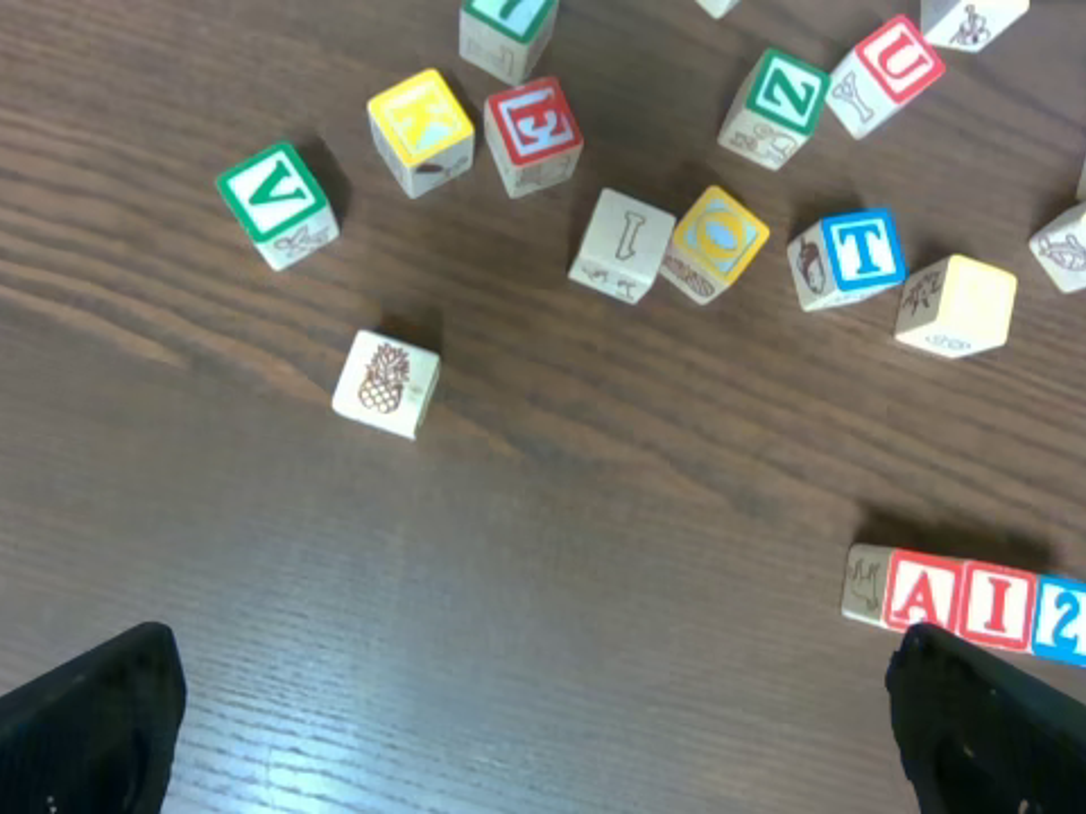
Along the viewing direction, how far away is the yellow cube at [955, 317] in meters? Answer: ~0.286 m.
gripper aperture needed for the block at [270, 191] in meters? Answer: ~0.030 m.
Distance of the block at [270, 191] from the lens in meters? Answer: ~0.261 m.
